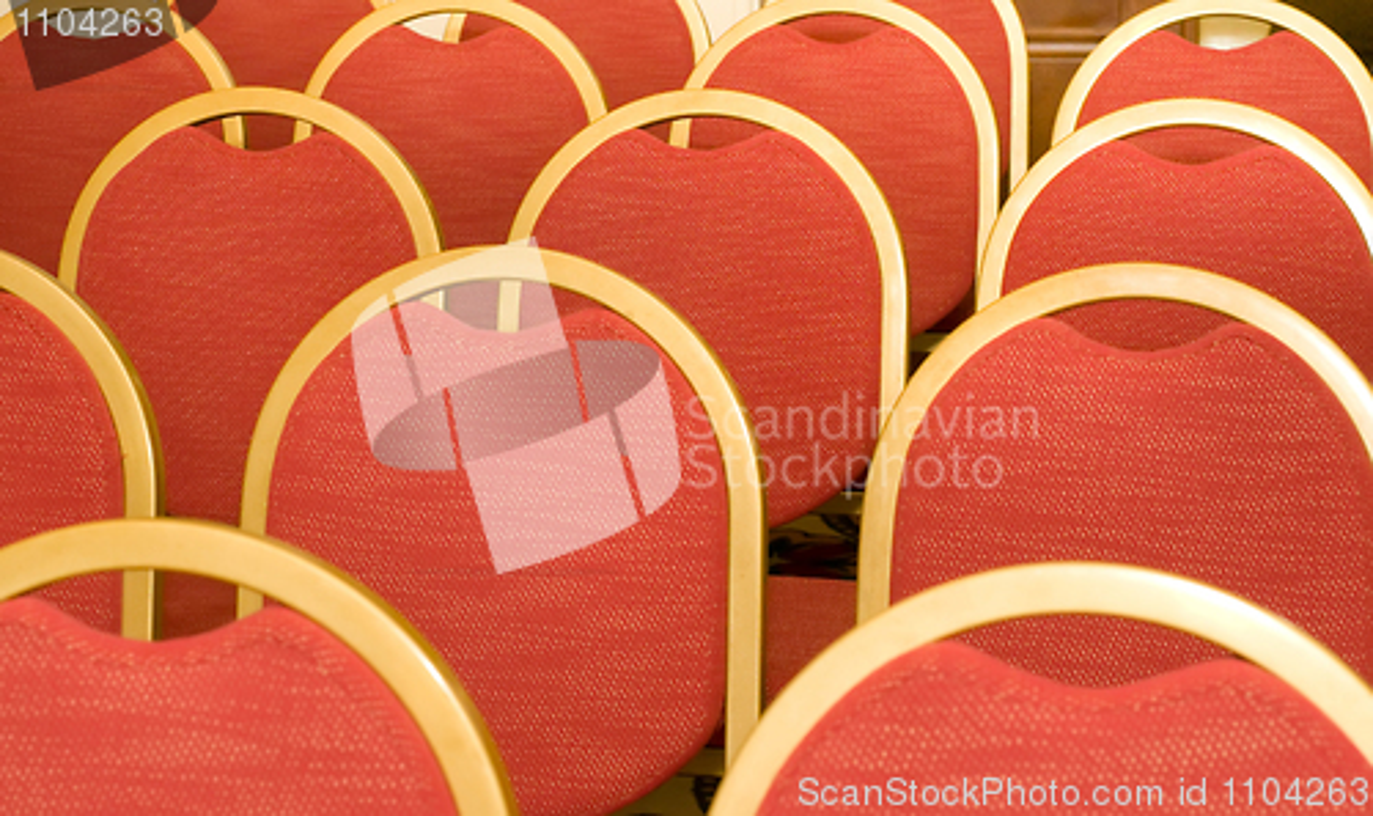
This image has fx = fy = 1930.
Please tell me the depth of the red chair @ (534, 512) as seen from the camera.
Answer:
1.64 m
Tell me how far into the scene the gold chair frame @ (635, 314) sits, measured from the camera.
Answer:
1.64 m
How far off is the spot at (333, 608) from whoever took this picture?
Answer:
1.21 m
